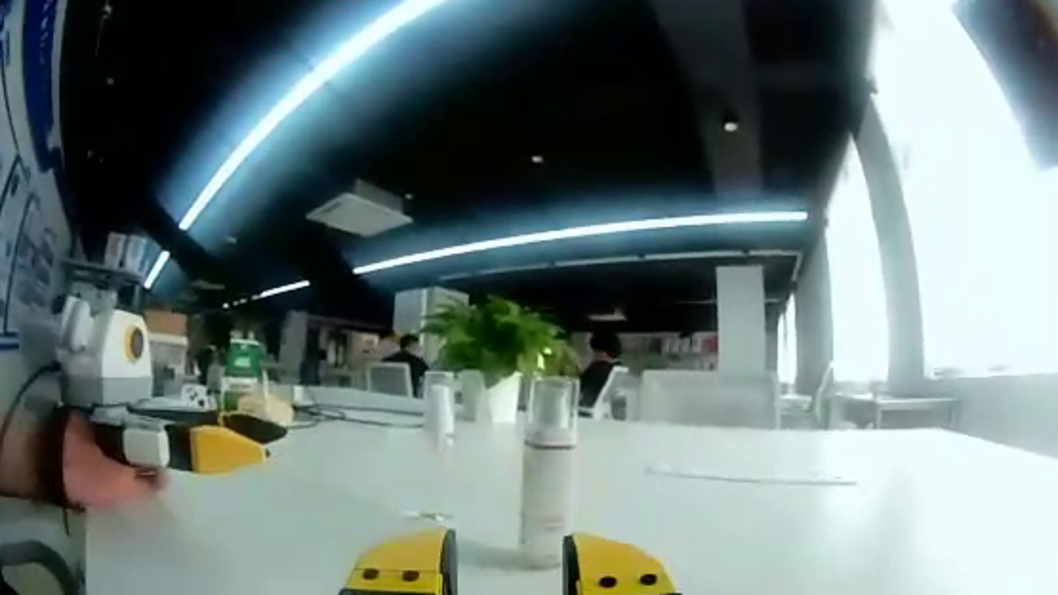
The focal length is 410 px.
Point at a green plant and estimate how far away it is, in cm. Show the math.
Position in the image: (496, 338)
Edges: (492, 296), (504, 377)
Size in pixels = √((504 - 492)² + (377 - 296)²) = 82 px
Real size ≈ 19.7 cm
Depth = focal length · real size / size in pixels = 410 · 19.7 / 82 = 98.5 cm
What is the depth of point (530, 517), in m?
0.23
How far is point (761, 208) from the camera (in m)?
3.44
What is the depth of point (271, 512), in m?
0.26
